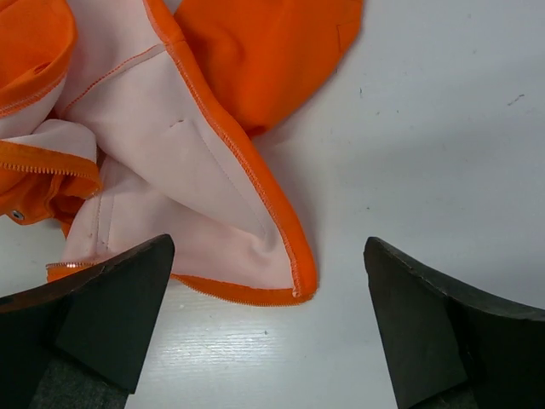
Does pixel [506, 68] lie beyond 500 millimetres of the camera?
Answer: Nope
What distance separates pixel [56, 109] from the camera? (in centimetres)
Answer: 29.6 centimetres
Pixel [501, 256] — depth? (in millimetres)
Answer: 307 millimetres
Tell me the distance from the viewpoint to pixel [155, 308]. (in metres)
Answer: 0.131 metres
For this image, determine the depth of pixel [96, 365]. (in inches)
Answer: 3.5 inches
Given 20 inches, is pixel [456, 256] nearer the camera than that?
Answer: Yep
